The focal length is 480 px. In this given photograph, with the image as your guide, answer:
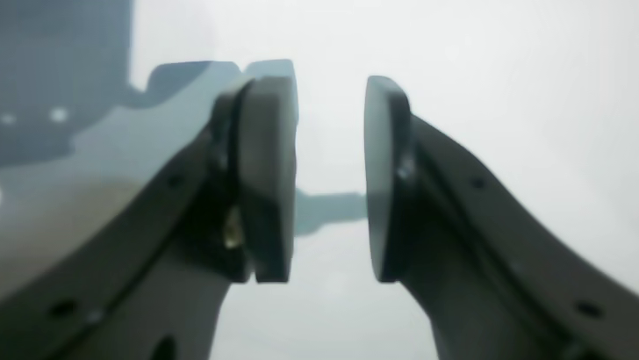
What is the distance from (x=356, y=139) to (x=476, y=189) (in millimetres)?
100

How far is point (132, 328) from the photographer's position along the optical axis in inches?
2.53

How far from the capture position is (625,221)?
9.14 inches

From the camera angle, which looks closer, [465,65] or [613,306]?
[613,306]

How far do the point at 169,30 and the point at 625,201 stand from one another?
0.713 ft

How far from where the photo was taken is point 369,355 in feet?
0.77

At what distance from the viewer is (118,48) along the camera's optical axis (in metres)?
0.14

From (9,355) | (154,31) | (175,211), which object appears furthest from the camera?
(154,31)

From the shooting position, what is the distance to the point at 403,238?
0.09 metres

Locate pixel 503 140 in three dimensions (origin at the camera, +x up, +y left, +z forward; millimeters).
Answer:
(16, -75, 190)

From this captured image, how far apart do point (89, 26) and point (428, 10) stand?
0.344ft

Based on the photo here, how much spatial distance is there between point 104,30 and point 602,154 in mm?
203

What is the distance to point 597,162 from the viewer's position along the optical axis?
20.9 centimetres

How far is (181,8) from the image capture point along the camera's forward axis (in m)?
0.14

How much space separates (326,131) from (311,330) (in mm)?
94

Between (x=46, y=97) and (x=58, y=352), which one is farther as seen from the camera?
(x=46, y=97)

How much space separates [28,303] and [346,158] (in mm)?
128

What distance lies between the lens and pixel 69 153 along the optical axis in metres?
0.15

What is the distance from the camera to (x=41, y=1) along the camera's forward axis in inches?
5.17

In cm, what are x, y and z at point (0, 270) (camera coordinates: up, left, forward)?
(-2.9, 10.3, 16.6)

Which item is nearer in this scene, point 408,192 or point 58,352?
point 58,352

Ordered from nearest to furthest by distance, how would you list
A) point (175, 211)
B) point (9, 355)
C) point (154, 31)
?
point (9, 355), point (175, 211), point (154, 31)

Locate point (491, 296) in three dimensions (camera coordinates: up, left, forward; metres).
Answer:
(-0.015, -0.023, 0.064)
